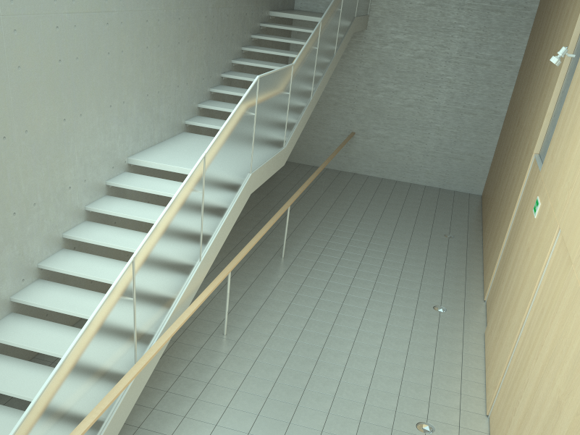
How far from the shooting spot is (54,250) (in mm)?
6469

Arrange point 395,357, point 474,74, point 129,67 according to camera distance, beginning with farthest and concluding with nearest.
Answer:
point 474,74 → point 129,67 → point 395,357

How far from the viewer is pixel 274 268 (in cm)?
927

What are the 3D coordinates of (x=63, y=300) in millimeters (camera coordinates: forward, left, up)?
(5852, 2174, -757)

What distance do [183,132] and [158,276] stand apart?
4496 mm

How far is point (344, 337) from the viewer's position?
748cm

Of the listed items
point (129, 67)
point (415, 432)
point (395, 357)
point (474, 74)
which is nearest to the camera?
point (415, 432)

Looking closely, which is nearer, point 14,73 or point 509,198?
point 14,73

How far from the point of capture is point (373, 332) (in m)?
7.70

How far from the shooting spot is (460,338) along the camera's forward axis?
7825 millimetres

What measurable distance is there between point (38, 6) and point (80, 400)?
3540mm

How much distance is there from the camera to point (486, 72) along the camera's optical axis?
45.6ft

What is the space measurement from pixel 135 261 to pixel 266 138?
3569mm

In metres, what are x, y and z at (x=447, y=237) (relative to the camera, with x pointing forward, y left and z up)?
(11.56, -2.83, -0.37)

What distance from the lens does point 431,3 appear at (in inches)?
546

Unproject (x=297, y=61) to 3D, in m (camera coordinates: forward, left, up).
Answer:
(8.86, -0.08, 1.92)

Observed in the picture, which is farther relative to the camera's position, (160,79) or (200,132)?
(200,132)

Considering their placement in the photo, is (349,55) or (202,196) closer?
(202,196)

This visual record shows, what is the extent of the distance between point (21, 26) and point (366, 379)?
15.1ft

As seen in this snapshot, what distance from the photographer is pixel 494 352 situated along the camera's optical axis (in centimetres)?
687

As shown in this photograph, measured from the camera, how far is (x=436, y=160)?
1456 centimetres

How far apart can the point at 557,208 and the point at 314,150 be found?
9.59 metres

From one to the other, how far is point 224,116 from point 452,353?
230 inches
